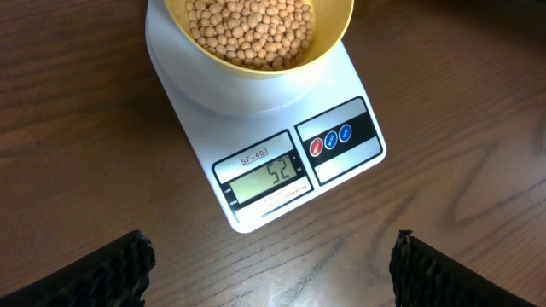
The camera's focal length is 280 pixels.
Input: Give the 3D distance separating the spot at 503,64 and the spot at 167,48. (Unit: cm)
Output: 34.8 cm
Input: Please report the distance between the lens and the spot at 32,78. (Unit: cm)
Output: 21.3 cm
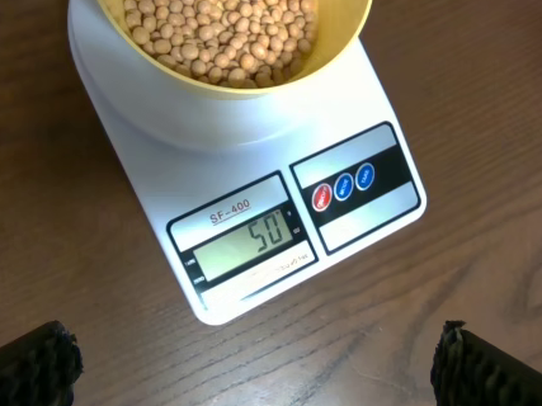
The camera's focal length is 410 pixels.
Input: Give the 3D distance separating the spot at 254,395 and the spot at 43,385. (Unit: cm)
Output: 16.6 cm
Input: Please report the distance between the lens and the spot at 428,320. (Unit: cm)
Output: 26.1 cm
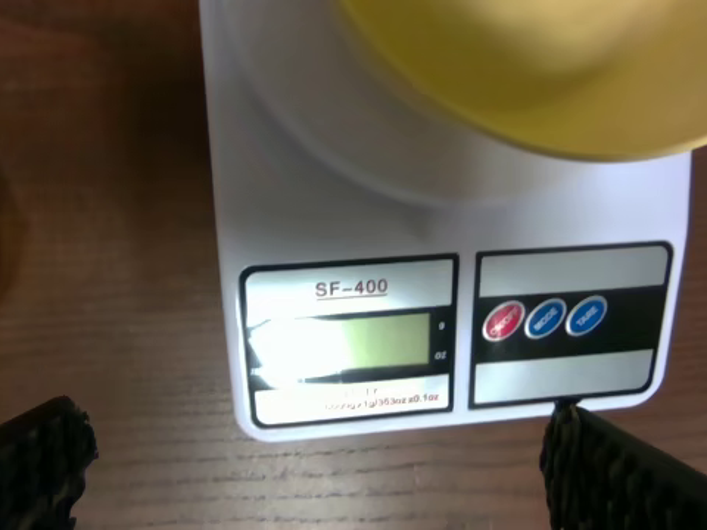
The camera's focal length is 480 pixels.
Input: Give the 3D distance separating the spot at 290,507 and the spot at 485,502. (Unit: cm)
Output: 7.6 cm
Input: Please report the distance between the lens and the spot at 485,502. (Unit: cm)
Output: 19.0 cm
